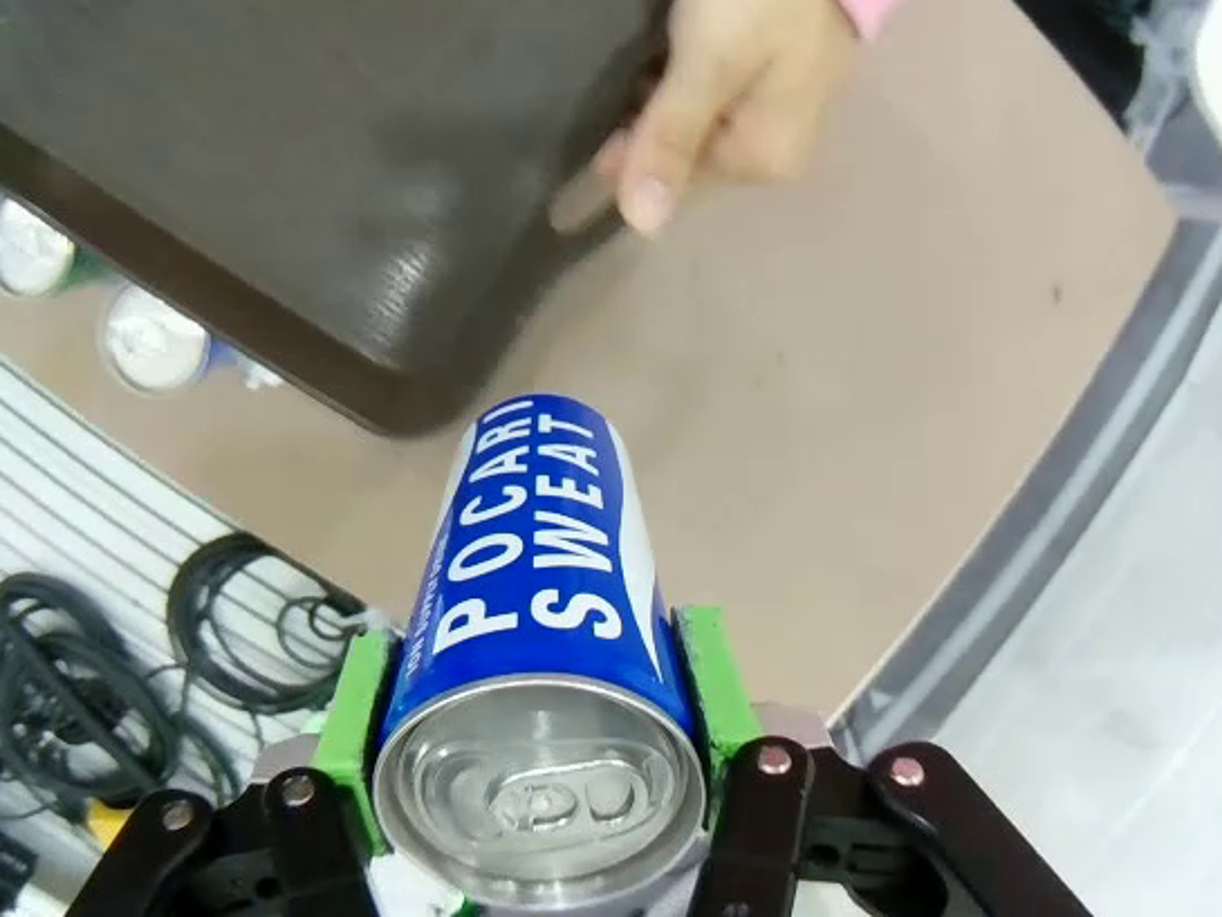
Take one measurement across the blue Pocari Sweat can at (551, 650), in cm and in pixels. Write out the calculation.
Actual size ≈ 4.4 cm
Edge pixels: (397, 676), (672, 631)
Size in the image = √((672 - 397)² + (676 - 631)²) = 279 px
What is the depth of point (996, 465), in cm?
56.5
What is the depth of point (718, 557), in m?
0.543
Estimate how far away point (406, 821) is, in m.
0.109
